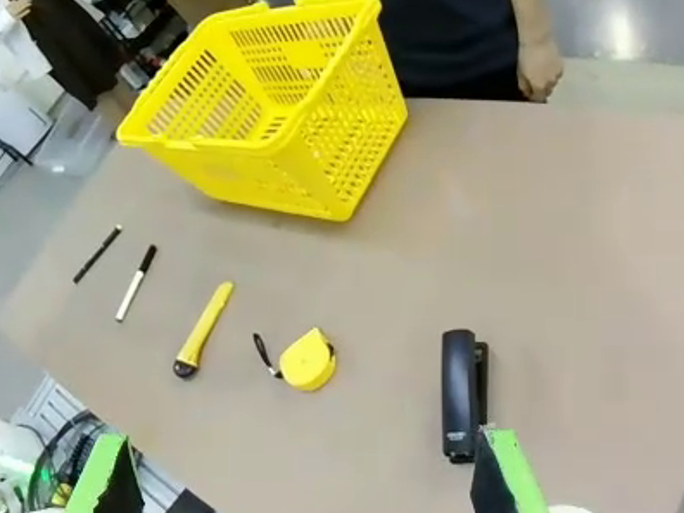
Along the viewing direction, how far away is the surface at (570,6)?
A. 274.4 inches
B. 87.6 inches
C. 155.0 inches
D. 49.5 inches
B. 87.6 inches
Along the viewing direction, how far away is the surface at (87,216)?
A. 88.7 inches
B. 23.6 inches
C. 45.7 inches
C. 45.7 inches
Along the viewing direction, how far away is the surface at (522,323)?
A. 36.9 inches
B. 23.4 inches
B. 23.4 inches
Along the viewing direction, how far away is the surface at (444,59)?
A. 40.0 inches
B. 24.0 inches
A. 40.0 inches
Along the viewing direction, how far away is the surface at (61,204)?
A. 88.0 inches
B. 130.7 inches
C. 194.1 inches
B. 130.7 inches
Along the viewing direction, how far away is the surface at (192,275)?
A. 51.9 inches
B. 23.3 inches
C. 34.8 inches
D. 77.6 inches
C. 34.8 inches
